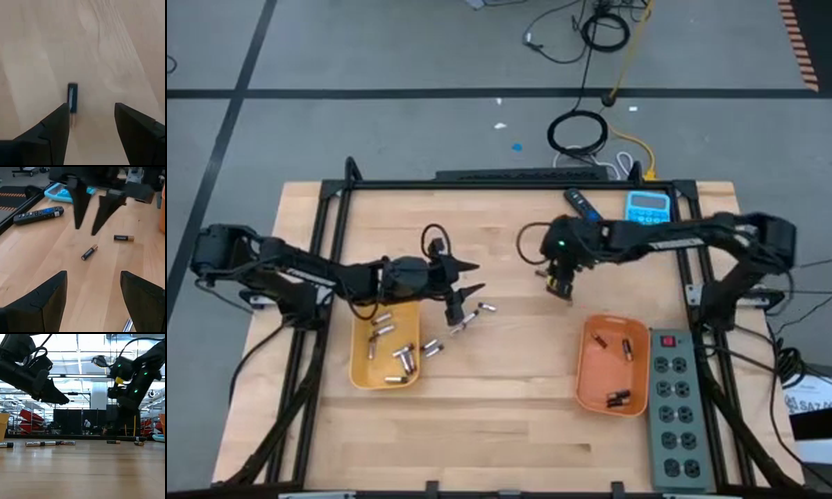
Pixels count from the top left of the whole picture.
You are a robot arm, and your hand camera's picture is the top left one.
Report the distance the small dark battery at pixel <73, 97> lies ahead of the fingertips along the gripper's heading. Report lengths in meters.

0.041

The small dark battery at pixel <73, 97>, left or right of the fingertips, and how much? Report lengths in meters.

left by 0.016

